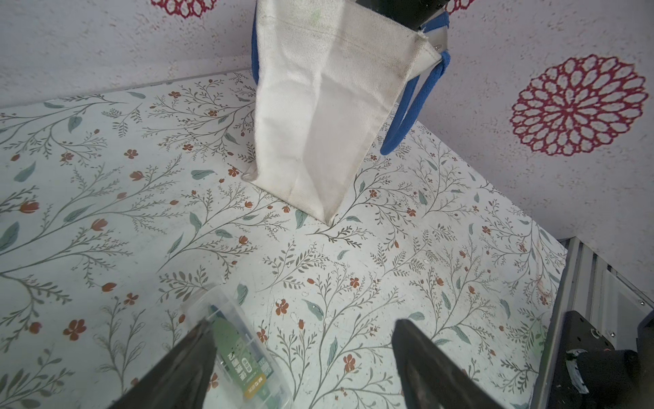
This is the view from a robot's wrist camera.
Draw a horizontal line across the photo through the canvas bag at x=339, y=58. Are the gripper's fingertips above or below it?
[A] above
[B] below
[B]
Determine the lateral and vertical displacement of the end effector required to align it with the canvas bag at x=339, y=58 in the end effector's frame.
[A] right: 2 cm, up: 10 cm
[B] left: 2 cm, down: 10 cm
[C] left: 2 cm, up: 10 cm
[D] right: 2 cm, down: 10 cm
[A]
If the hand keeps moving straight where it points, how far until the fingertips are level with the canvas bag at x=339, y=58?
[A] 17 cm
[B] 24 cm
[A]
